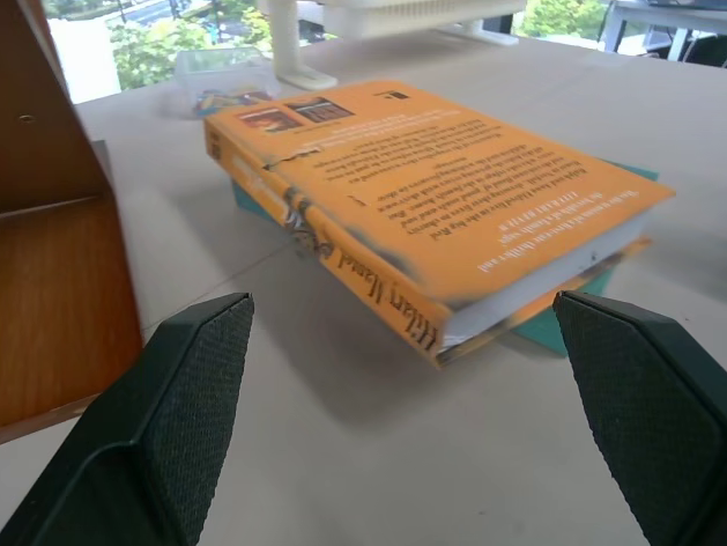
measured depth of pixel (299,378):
8.1 inches
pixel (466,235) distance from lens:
7.7 inches
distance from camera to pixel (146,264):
10.8 inches
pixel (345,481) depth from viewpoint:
6.6 inches
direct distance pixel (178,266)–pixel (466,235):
6.8 inches
